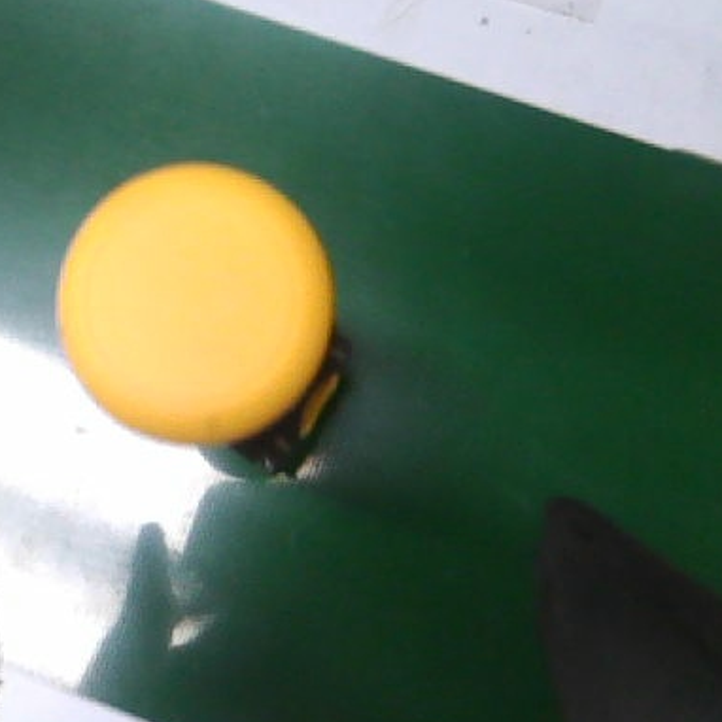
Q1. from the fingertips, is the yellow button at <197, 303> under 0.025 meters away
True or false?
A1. false

